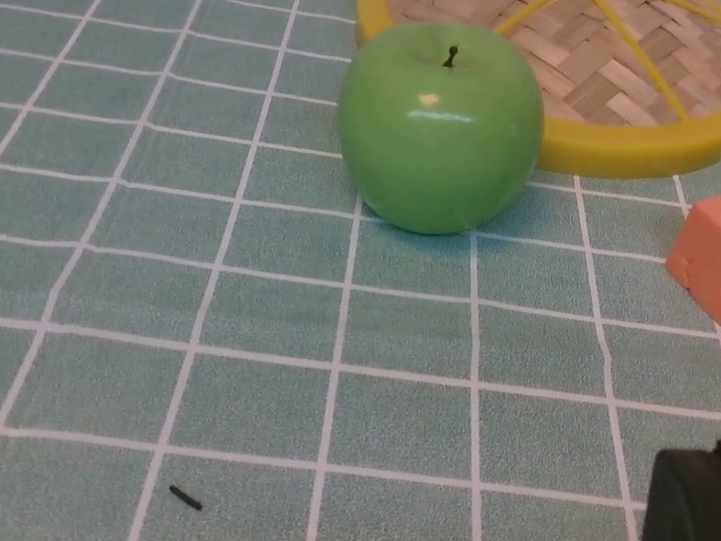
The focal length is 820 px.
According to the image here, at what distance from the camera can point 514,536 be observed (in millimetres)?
240

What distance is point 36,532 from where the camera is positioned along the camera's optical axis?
0.226m

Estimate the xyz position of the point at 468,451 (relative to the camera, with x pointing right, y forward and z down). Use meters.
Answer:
(0.034, 0.259, 0.058)

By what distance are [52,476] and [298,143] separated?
0.591 feet

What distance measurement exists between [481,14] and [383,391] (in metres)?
0.217

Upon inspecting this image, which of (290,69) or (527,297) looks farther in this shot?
(290,69)

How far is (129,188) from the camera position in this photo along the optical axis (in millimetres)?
331

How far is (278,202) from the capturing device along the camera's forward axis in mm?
335

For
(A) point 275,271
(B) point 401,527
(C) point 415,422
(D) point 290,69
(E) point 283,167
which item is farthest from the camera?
(D) point 290,69

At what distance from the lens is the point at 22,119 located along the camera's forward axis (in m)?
0.354

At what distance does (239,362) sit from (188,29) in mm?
213

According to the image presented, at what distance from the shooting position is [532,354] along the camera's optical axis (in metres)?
0.291

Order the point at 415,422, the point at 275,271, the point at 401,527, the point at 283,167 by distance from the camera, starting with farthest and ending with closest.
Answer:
the point at 283,167
the point at 275,271
the point at 415,422
the point at 401,527

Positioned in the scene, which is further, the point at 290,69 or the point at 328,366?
the point at 290,69

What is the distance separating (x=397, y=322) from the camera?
0.295 m

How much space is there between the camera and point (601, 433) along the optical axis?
26.9cm

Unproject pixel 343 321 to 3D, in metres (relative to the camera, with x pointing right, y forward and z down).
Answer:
(-0.006, 0.292, 0.018)

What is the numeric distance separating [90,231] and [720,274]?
0.770 feet

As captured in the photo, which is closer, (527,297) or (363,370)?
(363,370)

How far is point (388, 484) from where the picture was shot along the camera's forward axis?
247 millimetres

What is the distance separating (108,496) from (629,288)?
0.205 metres

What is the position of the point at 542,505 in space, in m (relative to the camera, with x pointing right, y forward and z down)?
(0.055, 0.248, 0.072)
